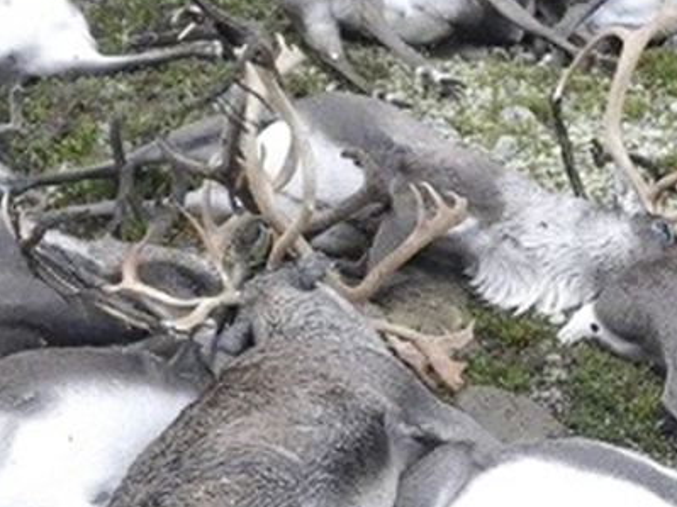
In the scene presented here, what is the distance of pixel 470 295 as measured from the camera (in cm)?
662

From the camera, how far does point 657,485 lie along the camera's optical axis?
4.60m

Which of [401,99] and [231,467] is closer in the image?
[231,467]

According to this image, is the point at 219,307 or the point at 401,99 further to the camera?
the point at 401,99

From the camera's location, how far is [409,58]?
27.6ft

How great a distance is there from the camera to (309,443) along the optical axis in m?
4.62

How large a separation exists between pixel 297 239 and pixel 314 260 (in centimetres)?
10

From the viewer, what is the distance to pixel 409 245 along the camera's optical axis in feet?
19.2

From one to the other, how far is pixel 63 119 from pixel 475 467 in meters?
3.43

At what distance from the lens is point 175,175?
6.04 m

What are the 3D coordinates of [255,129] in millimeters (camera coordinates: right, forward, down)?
(-298, 6122, -444)

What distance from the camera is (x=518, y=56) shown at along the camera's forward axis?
8804mm

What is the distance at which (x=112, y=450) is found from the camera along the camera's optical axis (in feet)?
15.9

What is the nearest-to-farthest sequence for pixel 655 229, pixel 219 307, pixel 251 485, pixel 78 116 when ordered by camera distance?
pixel 251 485, pixel 219 307, pixel 655 229, pixel 78 116

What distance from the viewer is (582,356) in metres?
6.13

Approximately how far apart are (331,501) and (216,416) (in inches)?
16.9

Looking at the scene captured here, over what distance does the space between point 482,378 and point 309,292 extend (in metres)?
0.81

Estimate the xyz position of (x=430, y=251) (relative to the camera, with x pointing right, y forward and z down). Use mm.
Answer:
(359, 6700, -7)

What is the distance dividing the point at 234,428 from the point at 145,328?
2.69 feet

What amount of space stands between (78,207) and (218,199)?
24.1 inches

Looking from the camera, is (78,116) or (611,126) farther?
(78,116)

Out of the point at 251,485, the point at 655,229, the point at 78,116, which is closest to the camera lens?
the point at 251,485

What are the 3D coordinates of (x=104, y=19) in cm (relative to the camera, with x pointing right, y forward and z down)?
(-119, 868, -119)
